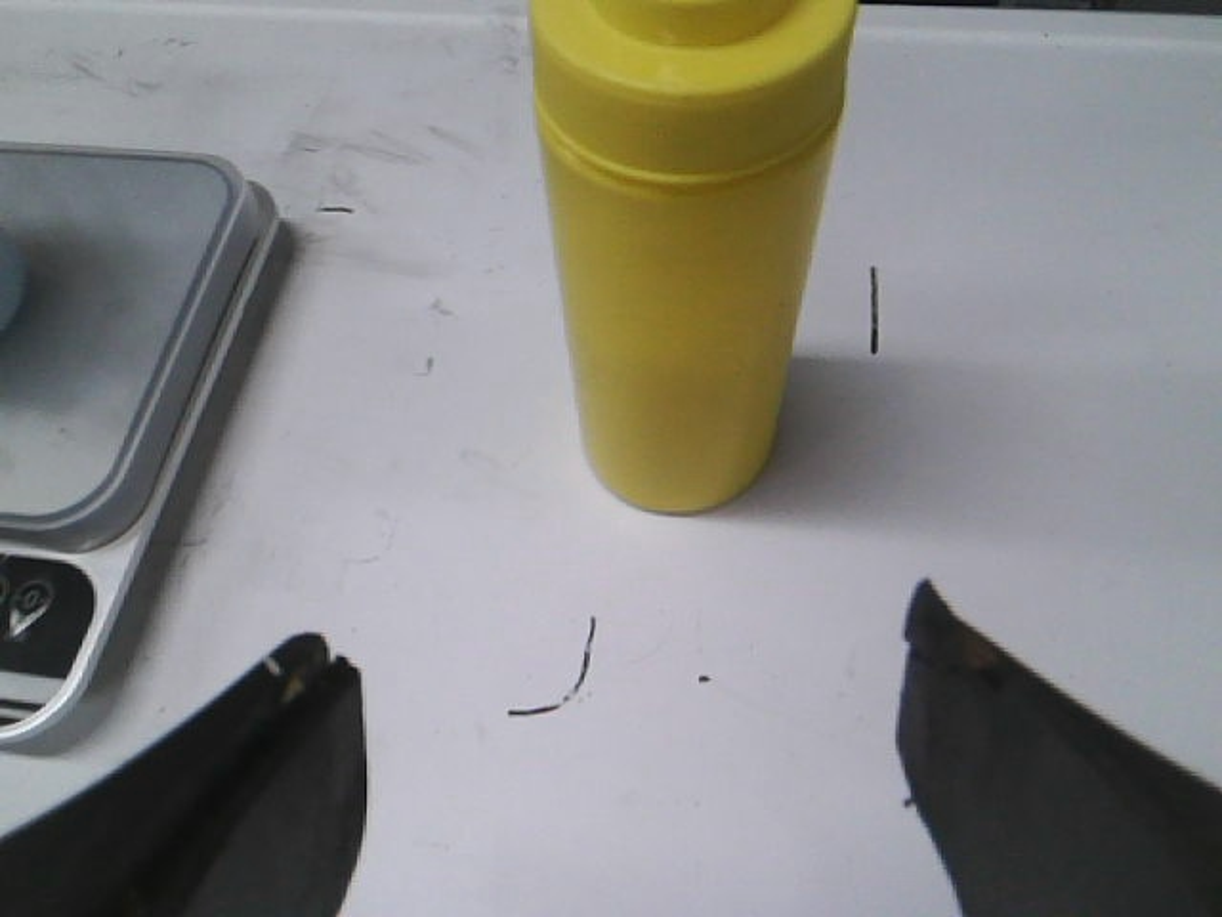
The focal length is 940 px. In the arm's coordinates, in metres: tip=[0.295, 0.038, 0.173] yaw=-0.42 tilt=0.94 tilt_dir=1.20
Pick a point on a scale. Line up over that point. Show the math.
Scale: pixel (155, 253)
Where the gripper would land: (673, 881)
Offset right in the picture ≈ -0.159 m
Offset up in the picture ≈ 0.187 m
Picture right, in the arm's axes = (cos(yaw), sin(yaw)) = (cos(-0.42), sin(-0.42)) = (0.913, -0.408)
Picture up, in the arm's axes = (-sin(yaw), cos(yaw)) = (0.408, 0.913)
Move = offset right * picture right + offset up * picture up = -0.159 * (0.913, -0.408) + 0.187 * (0.408, 0.913) = (-0.069, 0.236) m
Goal = tip + move = (0.295, 0.038) + (-0.069, 0.236) = (0.226, 0.274) m
Distance to move = sqrt((-0.069)^2 + 0.236^2) = 0.246 m
Lined up already (within 0.02 m)? 0.246 >= 0.02, so no
